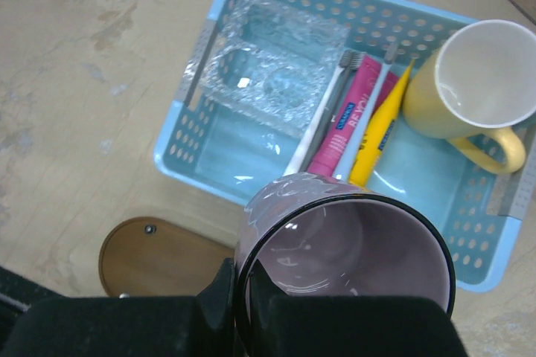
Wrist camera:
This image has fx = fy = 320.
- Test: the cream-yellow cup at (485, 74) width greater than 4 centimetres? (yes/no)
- Yes.
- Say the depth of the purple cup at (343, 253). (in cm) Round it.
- 19 centimetres.
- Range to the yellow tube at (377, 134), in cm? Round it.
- 31 centimetres.
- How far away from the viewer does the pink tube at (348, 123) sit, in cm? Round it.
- 32 centimetres.
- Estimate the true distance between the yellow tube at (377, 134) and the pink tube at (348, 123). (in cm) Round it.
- 3 centimetres.
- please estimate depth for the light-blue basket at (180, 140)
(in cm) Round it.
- 30 centimetres.
